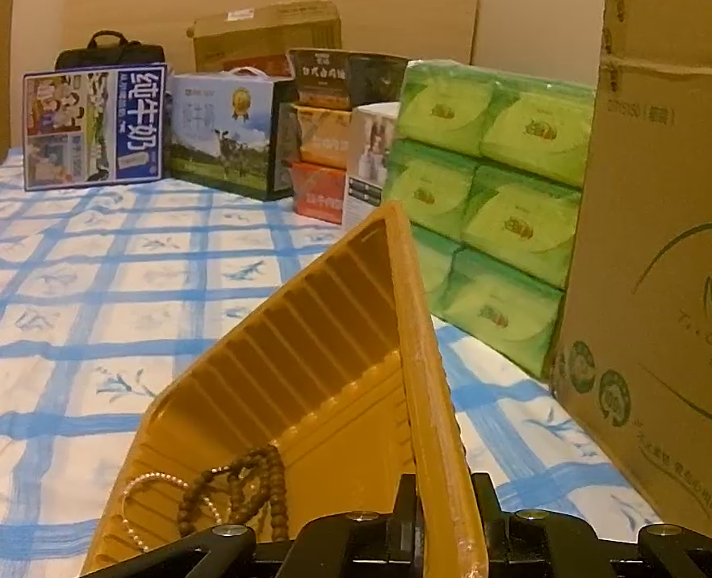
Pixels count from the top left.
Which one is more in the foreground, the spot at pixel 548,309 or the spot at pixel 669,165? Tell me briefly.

The nearer one is the spot at pixel 669,165.

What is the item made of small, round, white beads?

It appears to be a pearl-style beaded bracelet.

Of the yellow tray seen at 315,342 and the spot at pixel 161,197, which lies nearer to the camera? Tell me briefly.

The yellow tray seen at 315,342 is the nearer one.

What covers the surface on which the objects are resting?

The surface is covered by a white cloth with a blue checked pattern.

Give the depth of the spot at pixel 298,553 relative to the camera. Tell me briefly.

It's 0.083 meters away.

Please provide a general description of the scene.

A robot's gripper is positioned at the edge of a tilted, ribbed container that holds beaded jewellery. Behind it, several cartons, a stack of green packages and a dark bag are arranged around a cloth-covered surface.

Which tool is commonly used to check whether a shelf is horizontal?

A spirit level

